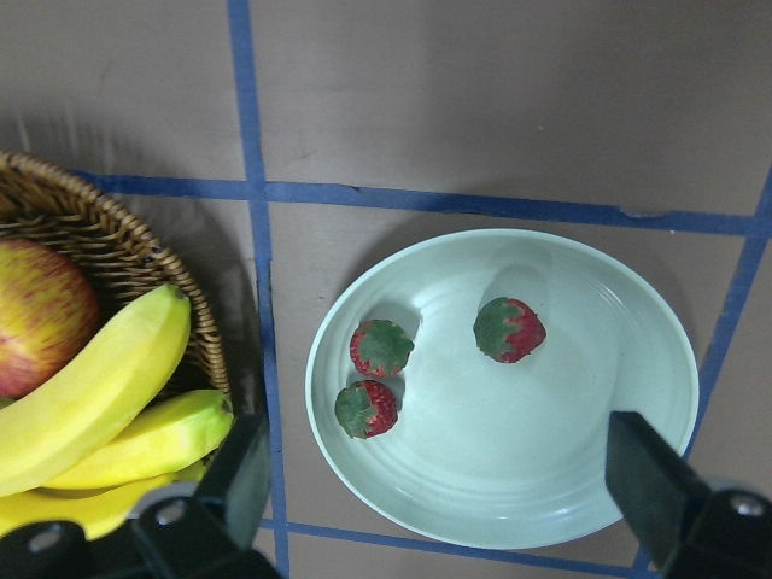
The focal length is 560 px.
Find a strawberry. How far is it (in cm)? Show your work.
Location: (366, 404)
Opposite edges: (338, 422), (393, 395)
Size in pixels = √((393 − 338)² + (422 − 395)²) = 61 px
Physical size ≈ 3.2 cm
Depth = focal length × physical size / size in pixels = 560 × 3.2 / 61 = 29.4 cm
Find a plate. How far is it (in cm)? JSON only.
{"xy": [489, 461], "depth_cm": 32.7}
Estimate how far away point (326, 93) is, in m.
0.255
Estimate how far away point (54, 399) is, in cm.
25.3
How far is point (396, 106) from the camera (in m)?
0.254
